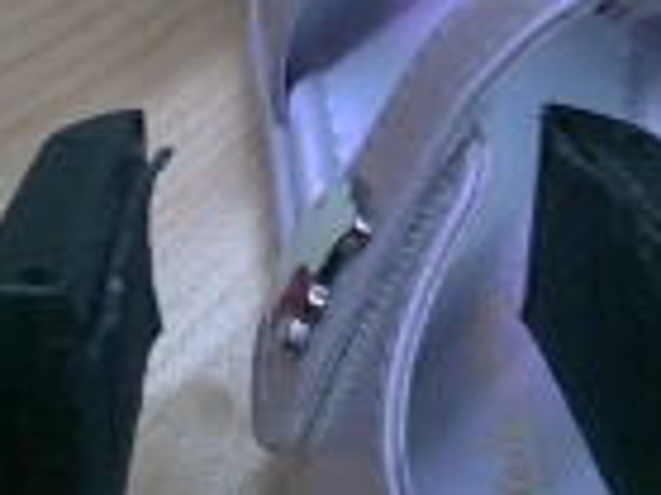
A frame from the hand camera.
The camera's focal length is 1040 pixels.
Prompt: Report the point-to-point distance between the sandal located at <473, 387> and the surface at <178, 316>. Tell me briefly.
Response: Approximately 4.5 cm.

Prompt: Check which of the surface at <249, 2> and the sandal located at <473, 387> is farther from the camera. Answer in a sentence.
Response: The farther one is the surface at <249, 2>.

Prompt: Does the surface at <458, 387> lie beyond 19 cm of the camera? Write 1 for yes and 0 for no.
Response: 0

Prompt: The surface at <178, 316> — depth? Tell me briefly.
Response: Around 14.5 cm.

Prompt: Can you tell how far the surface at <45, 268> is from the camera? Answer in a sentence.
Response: The depth is 7.6 cm.

